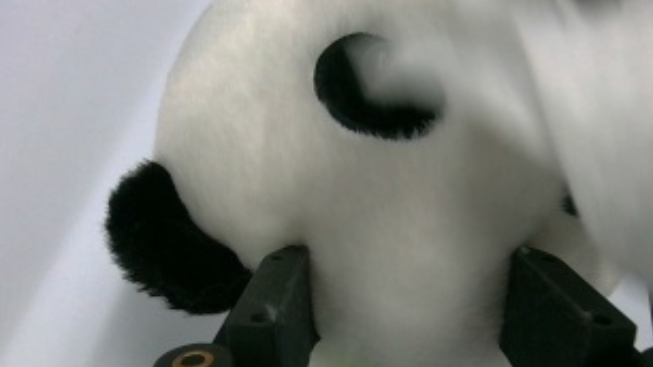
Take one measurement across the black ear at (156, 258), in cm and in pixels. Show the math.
Physical span ≈ 1.5 cm
Endpoints: (130, 280), (195, 227)
Span in the image = sqrt((195 - 130)^2 + (280 - 227)^2) = 84 px
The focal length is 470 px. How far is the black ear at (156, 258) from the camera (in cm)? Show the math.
Depth = focal length * physical span / span in the image = 470 * 1.5 / 84 = 8.4 cm
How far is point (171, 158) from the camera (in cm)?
8.8
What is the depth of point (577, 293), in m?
0.077
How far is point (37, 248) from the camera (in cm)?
16.9
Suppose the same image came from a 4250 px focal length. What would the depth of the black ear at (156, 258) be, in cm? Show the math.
Depth = focal length * physical span / span in the image = 4250 * 1.5 / 84 = 75.9 cm
